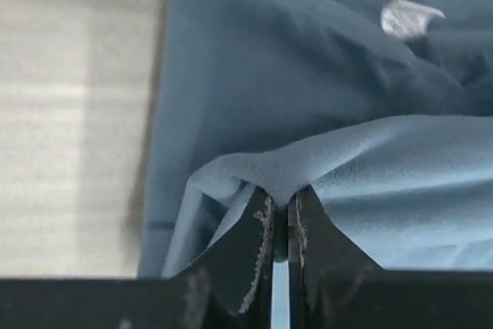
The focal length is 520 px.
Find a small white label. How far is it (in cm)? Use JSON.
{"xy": [406, 17], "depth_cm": 25.3}
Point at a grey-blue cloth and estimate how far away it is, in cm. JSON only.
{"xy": [286, 77], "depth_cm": 24.1}
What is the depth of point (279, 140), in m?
0.251
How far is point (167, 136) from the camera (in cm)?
23.5
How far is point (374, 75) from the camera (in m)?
0.256
